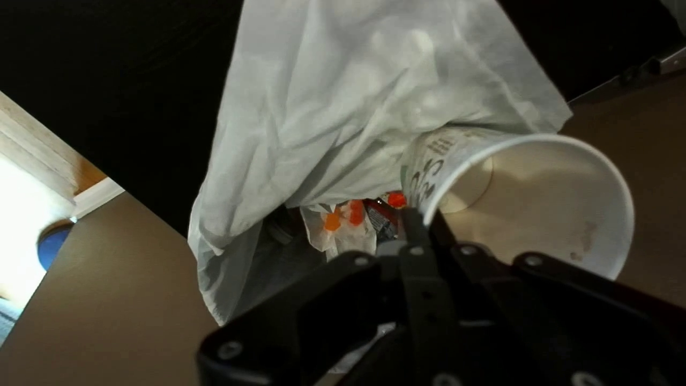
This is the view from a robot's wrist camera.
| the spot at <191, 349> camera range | 24.3 inches |
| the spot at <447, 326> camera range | 3.4 inches |
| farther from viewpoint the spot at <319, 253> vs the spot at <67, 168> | the spot at <67, 168> |
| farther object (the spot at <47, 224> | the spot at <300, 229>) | the spot at <47, 224> |
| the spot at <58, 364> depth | 30.1 inches |
